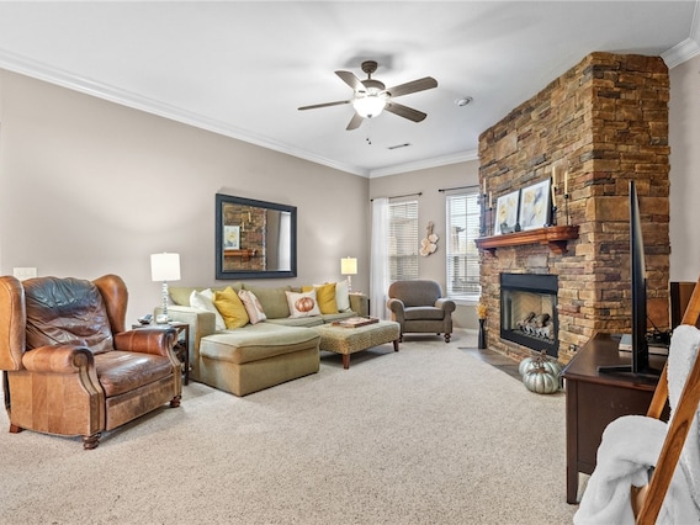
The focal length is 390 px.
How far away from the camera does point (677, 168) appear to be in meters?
3.26

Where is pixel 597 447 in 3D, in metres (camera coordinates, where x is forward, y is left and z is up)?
(1.71, -1.07, -0.81)

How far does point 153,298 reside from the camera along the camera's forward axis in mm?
4193

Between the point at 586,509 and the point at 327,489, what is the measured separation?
1182mm

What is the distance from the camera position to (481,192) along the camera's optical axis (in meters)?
5.26

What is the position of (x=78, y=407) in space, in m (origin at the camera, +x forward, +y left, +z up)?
(2.34, 1.65, -0.88)

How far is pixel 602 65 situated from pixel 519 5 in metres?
1.16

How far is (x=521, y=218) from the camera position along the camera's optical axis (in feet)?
13.9

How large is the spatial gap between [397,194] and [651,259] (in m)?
4.26

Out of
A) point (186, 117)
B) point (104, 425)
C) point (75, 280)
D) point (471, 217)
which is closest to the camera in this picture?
point (104, 425)

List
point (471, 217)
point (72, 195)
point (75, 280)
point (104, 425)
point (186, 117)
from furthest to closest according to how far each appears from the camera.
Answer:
1. point (471, 217)
2. point (186, 117)
3. point (72, 195)
4. point (75, 280)
5. point (104, 425)

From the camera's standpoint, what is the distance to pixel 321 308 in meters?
5.42

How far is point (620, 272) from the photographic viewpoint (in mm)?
3274

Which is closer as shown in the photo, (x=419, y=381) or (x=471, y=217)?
(x=419, y=381)

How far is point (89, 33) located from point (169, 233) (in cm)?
201

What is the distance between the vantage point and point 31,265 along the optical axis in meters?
3.37

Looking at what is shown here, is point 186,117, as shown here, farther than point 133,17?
Yes

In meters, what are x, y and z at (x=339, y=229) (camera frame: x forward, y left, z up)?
(6.76, 0.18, 0.57)

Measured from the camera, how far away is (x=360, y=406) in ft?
9.95

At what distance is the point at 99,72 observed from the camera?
3505 millimetres

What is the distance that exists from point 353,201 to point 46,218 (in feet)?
15.1

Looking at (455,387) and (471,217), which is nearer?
(455,387)

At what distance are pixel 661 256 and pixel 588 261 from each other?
58cm
